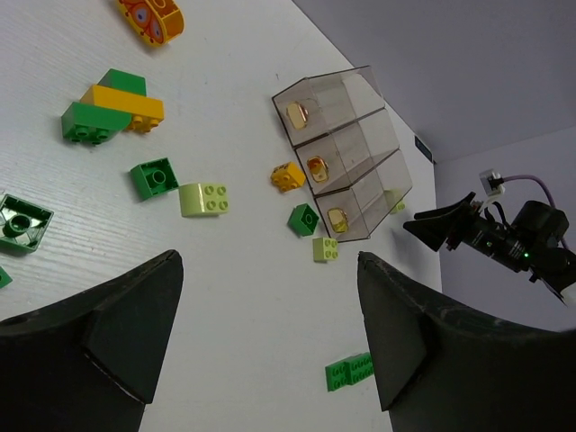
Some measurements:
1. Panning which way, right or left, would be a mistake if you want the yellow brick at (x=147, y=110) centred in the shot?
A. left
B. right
B. right
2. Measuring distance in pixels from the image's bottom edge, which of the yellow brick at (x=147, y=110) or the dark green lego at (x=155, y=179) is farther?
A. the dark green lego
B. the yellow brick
B. the yellow brick
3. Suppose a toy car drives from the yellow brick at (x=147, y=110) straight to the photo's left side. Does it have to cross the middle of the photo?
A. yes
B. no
B. no
